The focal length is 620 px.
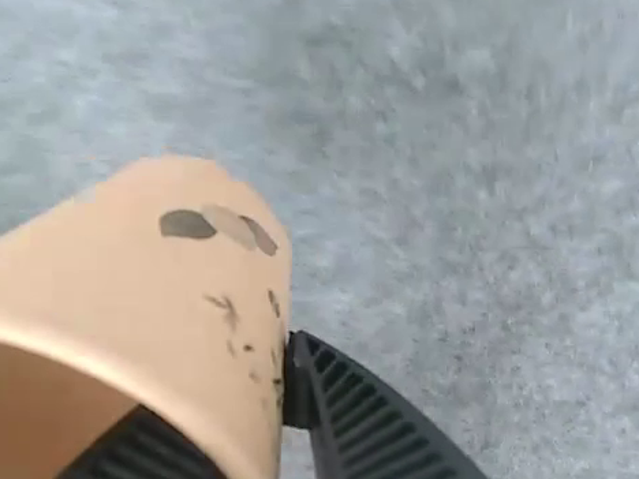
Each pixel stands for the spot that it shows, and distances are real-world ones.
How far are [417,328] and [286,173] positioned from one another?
0.088 meters

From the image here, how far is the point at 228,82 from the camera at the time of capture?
0.890 ft

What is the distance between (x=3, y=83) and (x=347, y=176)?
0.513 feet

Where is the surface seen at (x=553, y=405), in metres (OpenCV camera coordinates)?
(0.101, 0.072, 0.269)

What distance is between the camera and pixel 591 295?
0.886 feet

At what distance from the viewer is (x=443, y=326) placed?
0.270m

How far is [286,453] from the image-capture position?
10.52 inches

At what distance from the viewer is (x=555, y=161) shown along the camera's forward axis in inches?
10.66

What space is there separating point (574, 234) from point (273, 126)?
138 millimetres

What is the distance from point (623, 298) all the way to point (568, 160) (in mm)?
64

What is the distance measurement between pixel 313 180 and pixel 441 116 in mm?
62

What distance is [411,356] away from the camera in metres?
0.269

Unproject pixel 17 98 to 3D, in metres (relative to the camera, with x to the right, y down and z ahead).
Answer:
(-0.133, -0.062, 0.271)

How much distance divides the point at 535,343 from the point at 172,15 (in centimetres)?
21.3

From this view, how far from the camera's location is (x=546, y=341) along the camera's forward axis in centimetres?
27.0

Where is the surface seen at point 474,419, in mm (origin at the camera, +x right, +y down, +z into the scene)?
(67, 78, 269)

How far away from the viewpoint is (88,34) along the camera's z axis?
272 mm

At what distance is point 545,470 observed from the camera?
0.269m
